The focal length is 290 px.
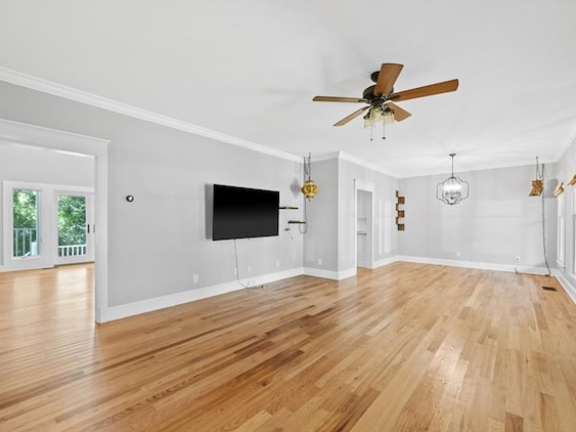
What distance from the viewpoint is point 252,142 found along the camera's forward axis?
5.12 meters

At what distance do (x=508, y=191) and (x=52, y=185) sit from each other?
37.7ft

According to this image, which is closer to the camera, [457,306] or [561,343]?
[561,343]

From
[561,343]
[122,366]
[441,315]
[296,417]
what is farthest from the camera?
[441,315]

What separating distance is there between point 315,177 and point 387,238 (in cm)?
328

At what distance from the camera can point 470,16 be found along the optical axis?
2.01 meters

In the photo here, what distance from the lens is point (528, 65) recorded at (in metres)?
2.64

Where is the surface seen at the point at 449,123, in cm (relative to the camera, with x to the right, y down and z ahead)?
(228, -131, 417)

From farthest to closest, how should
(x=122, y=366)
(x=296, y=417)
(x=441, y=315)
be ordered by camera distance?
(x=441, y=315)
(x=122, y=366)
(x=296, y=417)

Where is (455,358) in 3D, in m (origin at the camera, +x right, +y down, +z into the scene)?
(1.54, 1.32, 2.71)

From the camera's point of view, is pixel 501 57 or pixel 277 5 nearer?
pixel 277 5

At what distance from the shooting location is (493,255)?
743 cm

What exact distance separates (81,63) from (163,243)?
7.38ft

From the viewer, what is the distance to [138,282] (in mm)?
3627

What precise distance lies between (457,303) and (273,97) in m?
4.03

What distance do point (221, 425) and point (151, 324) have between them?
78.2 inches

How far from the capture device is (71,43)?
2208mm

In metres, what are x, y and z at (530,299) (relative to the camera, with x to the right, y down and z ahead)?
(3.89, 1.35, 4.80)

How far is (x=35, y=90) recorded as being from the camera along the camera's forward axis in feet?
9.28

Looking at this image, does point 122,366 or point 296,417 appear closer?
point 296,417

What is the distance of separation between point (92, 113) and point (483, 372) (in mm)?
4732

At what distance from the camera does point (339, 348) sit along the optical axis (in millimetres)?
2833

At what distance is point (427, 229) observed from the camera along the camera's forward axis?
844cm
